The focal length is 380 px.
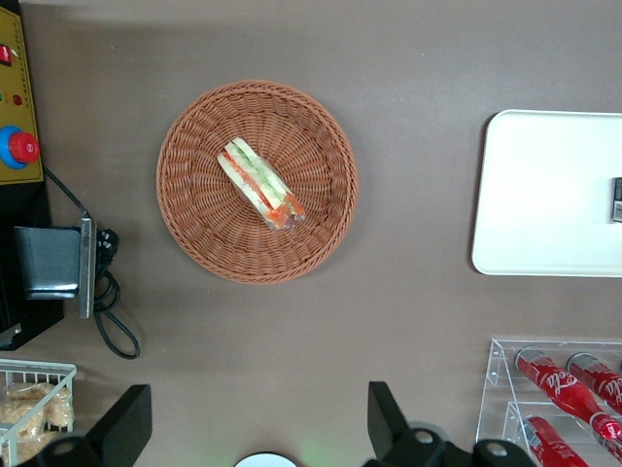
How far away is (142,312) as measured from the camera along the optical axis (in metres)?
0.64

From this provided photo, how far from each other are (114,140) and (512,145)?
0.63 metres

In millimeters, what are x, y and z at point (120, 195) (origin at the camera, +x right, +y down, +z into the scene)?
(-310, -70, 603)

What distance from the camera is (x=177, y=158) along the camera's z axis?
21.87 inches

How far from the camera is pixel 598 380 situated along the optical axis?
609 millimetres

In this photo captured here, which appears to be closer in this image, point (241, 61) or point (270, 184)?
point (270, 184)

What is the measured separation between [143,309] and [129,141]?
0.28 meters

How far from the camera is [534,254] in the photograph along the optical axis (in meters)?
0.63

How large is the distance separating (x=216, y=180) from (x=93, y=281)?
23.7 centimetres

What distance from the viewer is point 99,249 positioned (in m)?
0.58

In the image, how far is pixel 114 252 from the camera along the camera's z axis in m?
0.60

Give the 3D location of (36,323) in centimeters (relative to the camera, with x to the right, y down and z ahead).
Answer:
(-42.1, 12.9, 56.9)

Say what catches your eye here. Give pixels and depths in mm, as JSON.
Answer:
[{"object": "basket", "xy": [195, 208], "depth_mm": 592}]

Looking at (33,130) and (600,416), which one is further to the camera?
(33,130)

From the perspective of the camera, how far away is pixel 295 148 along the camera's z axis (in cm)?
57.9

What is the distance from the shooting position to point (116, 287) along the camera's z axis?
625mm

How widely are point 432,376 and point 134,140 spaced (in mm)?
643

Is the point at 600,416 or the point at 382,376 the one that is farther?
the point at 382,376
